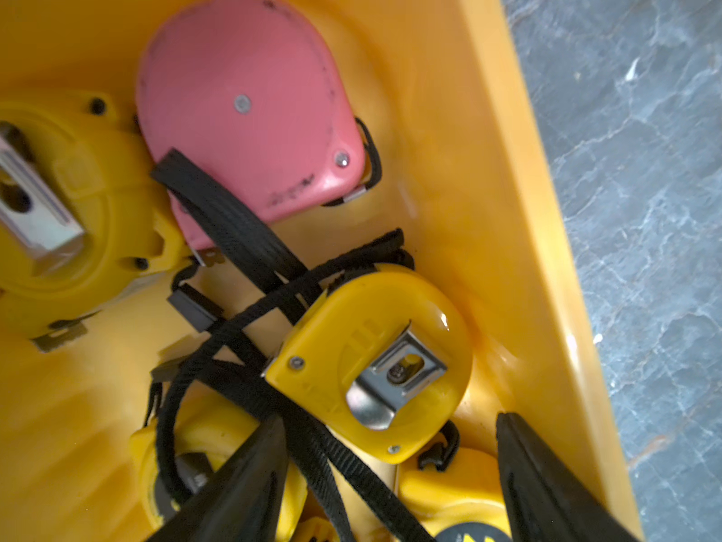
To touch the clip-up yellow measure at pixel x=372, y=362, the robot must shift its gripper 0.4cm to the left, 2.6cm up and 0.2cm forward.
To touch the tape measure at pixel x=62, y=222, the robot must shift its gripper 8.6cm to the left, 6.1cm up and 1.4cm forward.
